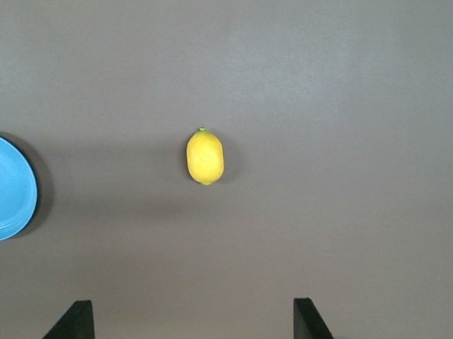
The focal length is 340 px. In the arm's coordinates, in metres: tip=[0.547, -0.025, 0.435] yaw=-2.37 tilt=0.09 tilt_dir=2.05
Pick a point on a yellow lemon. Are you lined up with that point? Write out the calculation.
Yellow lemon: pixel (206, 160)
Going straight down, the gripper lands at: (213, 168)
Gap right in the picture ≈ -0.012 m
Gap up in the picture ≈ 0.014 m
Picture right, in the arm's axes = (cos(yaw), sin(yaw)) = (cos(-2.37), sin(-2.37)) = (-0.717, -0.697)
Picture up, in the arm's axes = (-sin(yaw), cos(yaw)) = (0.697, -0.717)
Move = gap right * picture right + gap up * picture up = -0.012 * (-0.717, -0.697) + 0.014 * (0.697, -0.717) = (0.018, -0.002) m
Goal = tip + move = (0.547, -0.025) + (0.018, -0.002) = (0.565, -0.027) m
Length of the move = sqrt(0.018^2 + (-0.002)^2) = 0.018 m
Lined up (within 0.02 m)? 0.018 < 0.02, so yes
